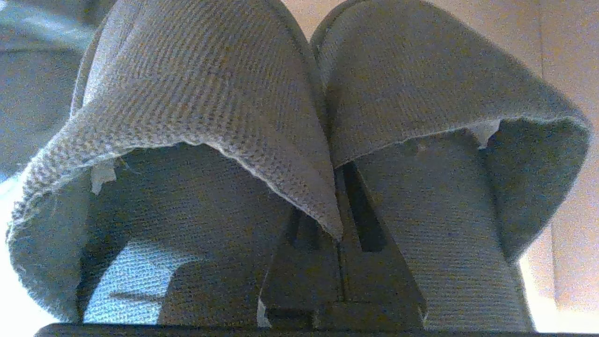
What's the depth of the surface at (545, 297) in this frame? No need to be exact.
~0.30 m
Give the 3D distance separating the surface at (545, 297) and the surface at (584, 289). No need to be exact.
~0.03 m
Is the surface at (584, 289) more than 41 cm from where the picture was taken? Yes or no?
no
